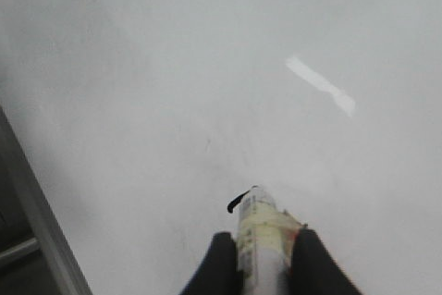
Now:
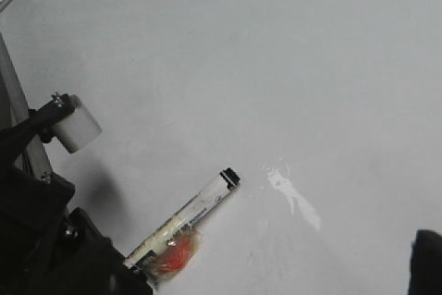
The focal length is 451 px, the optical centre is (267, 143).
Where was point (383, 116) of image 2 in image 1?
out of view
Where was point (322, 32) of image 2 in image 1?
out of view
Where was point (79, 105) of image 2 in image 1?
moved
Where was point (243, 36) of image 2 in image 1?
out of view
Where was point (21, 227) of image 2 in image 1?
moved
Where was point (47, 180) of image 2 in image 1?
moved
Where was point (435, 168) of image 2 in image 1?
out of view
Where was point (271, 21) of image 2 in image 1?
out of view
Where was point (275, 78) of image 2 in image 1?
out of view
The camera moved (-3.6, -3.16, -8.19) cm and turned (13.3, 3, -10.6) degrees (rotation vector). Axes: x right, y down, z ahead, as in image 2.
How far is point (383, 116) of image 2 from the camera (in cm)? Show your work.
Match in image 1: out of view, so can't triangulate
Depth ≈ 30.8 cm
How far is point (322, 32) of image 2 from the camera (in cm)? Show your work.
Match in image 1: out of view, so can't triangulate
Depth ≈ 36.2 cm
